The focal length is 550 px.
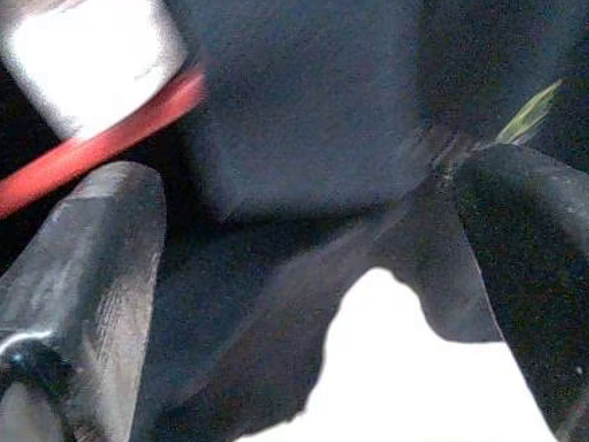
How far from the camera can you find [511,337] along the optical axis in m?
0.08

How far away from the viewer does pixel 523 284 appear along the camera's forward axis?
80mm

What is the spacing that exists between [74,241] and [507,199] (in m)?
0.06

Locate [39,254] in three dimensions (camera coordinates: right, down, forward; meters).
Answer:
(-0.031, 0.004, 0.064)

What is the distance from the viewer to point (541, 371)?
0.252ft

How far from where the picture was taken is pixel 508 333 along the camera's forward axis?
85 millimetres

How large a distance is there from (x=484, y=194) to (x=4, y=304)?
0.07 meters

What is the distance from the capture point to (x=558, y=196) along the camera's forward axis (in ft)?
0.24

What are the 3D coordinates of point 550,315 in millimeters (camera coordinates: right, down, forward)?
(34, 12, 74)

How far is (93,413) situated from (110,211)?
0.084 feet

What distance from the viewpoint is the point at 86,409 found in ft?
0.20

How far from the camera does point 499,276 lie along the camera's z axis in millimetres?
88

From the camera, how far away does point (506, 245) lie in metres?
0.09

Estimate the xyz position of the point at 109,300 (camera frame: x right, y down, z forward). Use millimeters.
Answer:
(-22, 9, 63)

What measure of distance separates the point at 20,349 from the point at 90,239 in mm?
16

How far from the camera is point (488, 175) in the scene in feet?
0.30
